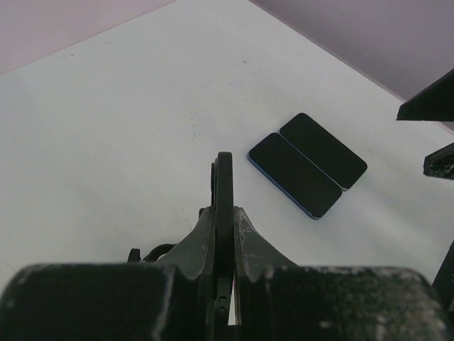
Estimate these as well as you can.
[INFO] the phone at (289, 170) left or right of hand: right
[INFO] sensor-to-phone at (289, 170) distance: 43.4cm
